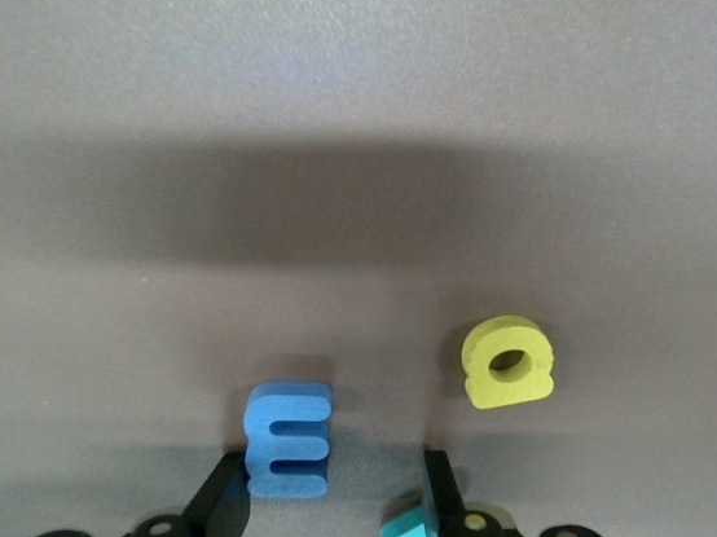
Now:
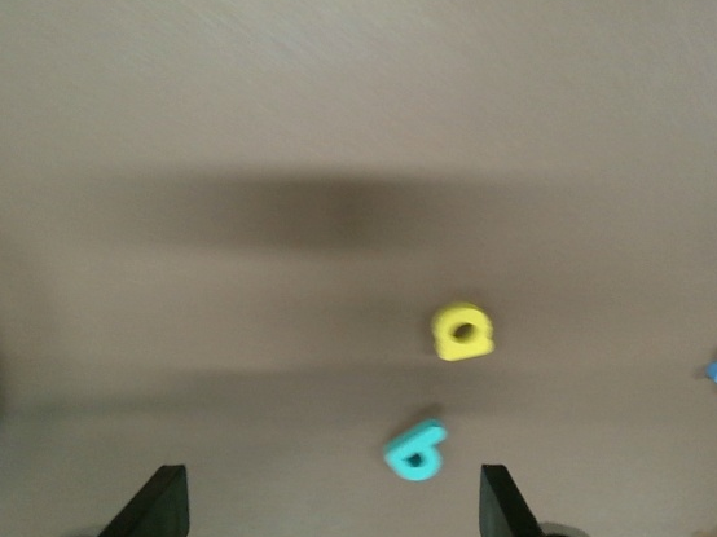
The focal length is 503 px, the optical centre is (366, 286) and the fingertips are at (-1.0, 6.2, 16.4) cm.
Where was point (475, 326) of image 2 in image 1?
[528, 355]
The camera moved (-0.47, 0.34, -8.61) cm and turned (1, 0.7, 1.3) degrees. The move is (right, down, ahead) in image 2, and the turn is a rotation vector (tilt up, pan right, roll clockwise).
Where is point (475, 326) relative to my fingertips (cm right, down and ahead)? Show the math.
Same point in image 1: (528, 355)
Lens distortion: small
Without the rotation = (528, 355) rotated by (-1, -0.7, -1.3) degrees = (523, 360)
Parallax in x = 523 - 475 = 48 px
Pixels from centre = 523 - 366 = 157 px
Depth = (focal length · move right - pixels from centre · move ahead) / parallax = (503 · (-0.47) - 157 · (-8.61)) / 48 = (-236.41 - (-1351.77)) / 48 = 1115.36 / 48 = 23.2 cm
Right of the camera = (x - centre x) · depth / focal length = (475 - 366) · 23.2 / 503 = 5.0 cm
Down from the camera = (y - centre y) · depth / focal length = (326 - 286) · 23.2 / 503 = 1.8 cm
Offset = (right, down, depth) - fingertips = (5.0, 1.8, 23.2) - (-1.0, 6.2, 16.4) = (6.0, -4.4, 6.8) cm
Between the fingers? no
